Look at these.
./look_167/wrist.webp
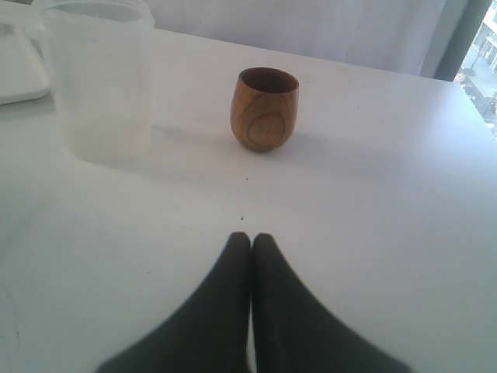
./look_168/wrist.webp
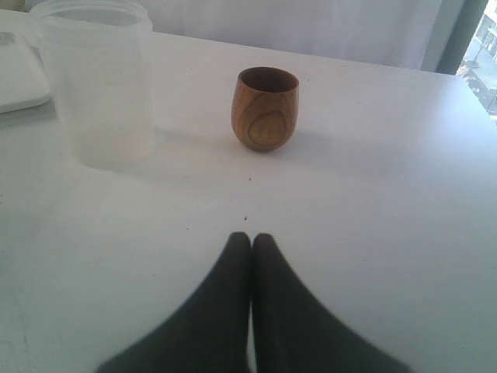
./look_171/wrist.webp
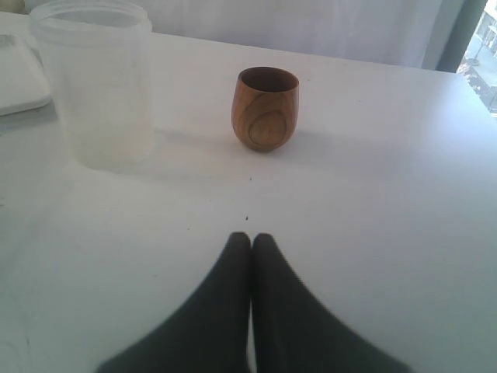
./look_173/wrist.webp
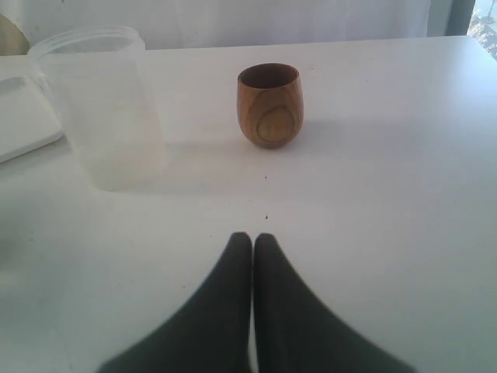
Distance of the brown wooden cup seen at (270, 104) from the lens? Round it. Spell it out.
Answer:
Forty-two centimetres.
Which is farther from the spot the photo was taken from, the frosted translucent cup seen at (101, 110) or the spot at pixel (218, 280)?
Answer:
The frosted translucent cup seen at (101, 110).
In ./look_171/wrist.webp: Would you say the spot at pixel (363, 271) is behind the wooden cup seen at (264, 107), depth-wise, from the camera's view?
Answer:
No.
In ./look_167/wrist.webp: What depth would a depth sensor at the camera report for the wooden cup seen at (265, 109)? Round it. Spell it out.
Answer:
Thirty-nine centimetres.
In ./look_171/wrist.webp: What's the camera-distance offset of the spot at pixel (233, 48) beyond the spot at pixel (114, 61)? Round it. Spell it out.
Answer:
Thirty-nine centimetres.
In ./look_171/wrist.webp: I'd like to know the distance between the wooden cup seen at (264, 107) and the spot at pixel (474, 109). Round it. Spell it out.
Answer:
Thirty-seven centimetres.
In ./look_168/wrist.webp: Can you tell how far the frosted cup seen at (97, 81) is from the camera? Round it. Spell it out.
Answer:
Thirty-three centimetres.
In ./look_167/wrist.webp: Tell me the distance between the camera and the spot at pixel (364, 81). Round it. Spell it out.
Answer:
Sixty-five centimetres.
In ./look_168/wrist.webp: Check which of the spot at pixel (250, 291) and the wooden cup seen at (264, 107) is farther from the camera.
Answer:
The wooden cup seen at (264, 107).
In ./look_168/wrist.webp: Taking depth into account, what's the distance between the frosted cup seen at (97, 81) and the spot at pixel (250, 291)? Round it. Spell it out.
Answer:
Twenty-nine centimetres.
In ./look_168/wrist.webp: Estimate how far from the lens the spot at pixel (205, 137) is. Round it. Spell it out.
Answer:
Forty-six centimetres.
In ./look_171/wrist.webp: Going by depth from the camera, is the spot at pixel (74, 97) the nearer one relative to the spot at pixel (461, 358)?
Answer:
No.
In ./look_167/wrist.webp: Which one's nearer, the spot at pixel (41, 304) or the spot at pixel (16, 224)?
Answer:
The spot at pixel (41, 304).
